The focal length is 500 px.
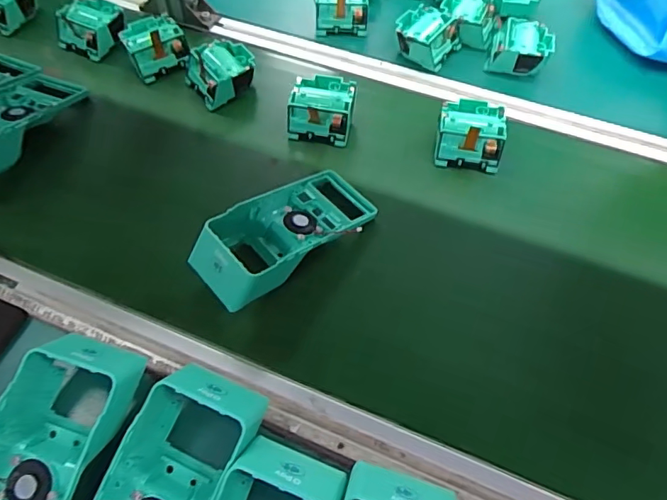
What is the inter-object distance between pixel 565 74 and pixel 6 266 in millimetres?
734

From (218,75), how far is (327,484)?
1.586 ft

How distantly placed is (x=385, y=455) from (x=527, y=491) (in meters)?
0.12

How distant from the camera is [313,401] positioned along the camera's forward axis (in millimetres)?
446

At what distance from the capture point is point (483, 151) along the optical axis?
1.878 ft

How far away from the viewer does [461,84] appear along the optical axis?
0.66 meters

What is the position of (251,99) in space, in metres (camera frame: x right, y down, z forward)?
(-0.110, -0.202, 0.663)

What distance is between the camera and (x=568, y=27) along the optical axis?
718 mm

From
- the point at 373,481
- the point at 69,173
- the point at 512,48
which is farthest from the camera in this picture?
the point at 69,173

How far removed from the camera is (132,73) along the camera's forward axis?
2.314ft

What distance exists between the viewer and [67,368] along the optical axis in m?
0.45

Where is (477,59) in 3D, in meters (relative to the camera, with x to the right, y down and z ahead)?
(0.202, -0.267, 0.689)

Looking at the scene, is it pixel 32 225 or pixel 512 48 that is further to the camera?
pixel 32 225

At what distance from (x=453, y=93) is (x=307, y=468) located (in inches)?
18.33

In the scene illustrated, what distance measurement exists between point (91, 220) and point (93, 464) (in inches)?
19.77

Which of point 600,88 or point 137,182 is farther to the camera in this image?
point 137,182

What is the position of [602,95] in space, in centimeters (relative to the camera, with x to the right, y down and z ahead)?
(36.5, -21.0, 66.9)

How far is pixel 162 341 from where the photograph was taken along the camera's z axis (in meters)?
0.47

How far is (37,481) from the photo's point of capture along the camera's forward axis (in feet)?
1.30

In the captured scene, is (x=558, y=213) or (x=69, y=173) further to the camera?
(x=69, y=173)

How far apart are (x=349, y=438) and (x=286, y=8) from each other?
931mm

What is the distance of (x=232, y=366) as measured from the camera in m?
0.47

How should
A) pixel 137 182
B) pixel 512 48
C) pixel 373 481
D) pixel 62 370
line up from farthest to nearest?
pixel 137 182 > pixel 512 48 > pixel 62 370 > pixel 373 481
